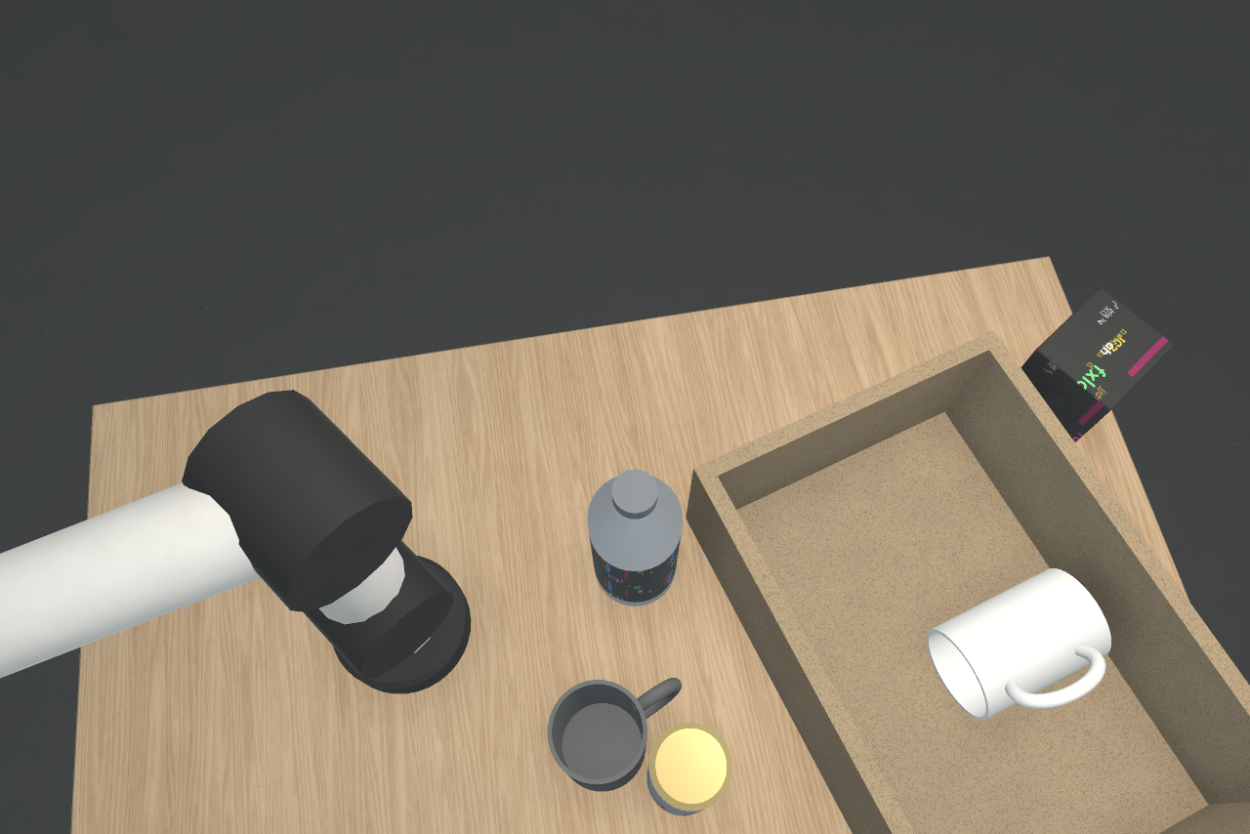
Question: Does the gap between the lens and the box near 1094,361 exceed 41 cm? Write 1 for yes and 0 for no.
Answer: 1

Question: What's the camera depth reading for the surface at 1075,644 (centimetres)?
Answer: roughly 70.4 cm

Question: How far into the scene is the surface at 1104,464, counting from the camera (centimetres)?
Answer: roughly 83.4 cm

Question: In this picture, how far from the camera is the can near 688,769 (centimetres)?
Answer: roughly 61.3 cm

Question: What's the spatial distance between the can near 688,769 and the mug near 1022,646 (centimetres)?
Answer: roughly 26.5 cm

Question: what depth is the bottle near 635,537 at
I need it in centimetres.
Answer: roughly 65.4 cm

